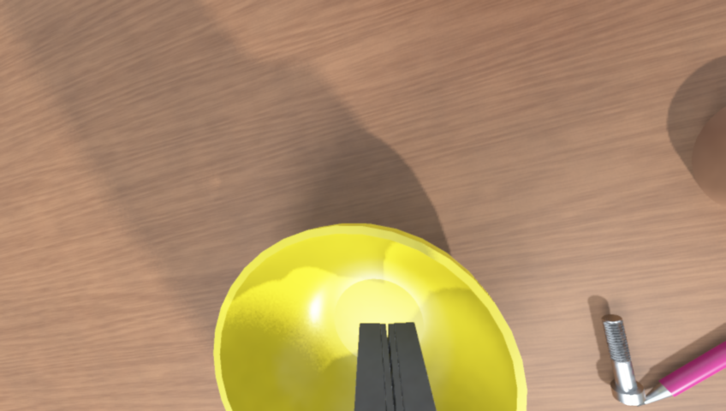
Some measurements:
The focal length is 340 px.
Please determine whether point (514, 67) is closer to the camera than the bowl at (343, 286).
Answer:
yes
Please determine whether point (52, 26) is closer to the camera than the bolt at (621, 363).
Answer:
no
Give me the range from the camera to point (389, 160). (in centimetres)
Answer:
17 centimetres
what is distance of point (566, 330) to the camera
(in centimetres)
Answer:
17 centimetres
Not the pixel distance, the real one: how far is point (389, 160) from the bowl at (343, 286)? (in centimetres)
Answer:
7 centimetres
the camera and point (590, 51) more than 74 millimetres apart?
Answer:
yes
